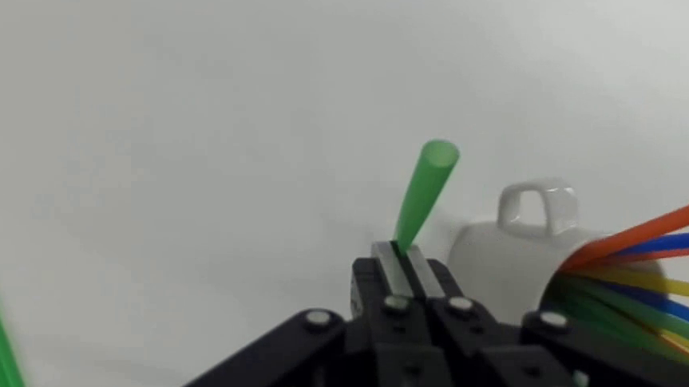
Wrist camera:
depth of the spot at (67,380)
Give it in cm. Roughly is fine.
The depth is 32 centimetres.
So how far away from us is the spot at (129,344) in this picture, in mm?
About 329 millimetres.
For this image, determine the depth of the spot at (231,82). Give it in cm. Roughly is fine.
33 centimetres, roughly.
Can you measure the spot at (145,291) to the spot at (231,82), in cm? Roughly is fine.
Close to 14 centimetres.
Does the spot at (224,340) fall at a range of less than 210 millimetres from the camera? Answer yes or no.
No.
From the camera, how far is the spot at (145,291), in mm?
Depth: 328 millimetres.
